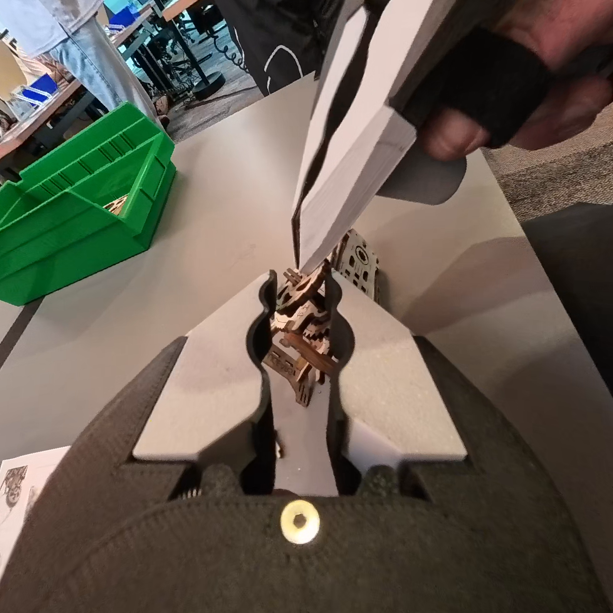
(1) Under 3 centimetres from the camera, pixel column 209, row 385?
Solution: No.
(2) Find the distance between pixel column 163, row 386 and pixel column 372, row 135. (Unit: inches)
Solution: 3.7 inches.
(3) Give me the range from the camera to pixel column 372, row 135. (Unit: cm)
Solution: 9.5 centimetres.
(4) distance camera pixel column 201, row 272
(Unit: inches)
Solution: 12.4 inches.
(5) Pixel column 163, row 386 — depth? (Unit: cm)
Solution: 7.7 centimetres.
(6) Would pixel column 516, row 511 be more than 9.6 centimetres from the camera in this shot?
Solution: No.
